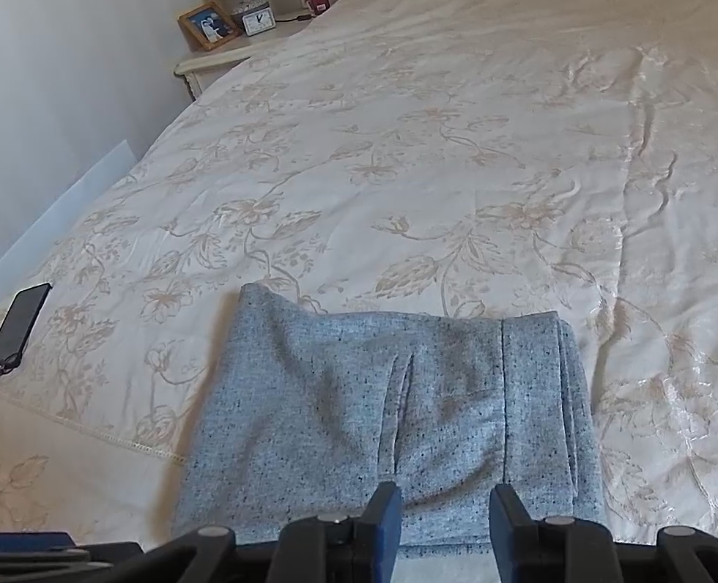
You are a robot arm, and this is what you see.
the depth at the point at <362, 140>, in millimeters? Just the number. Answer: 775
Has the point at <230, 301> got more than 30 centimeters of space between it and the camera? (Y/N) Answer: Y
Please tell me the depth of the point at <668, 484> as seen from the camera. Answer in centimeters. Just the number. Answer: 31.0
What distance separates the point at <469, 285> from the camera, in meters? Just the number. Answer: 0.495
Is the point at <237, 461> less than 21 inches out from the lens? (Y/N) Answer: Y
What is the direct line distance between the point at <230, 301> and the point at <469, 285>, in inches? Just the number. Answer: 10.0
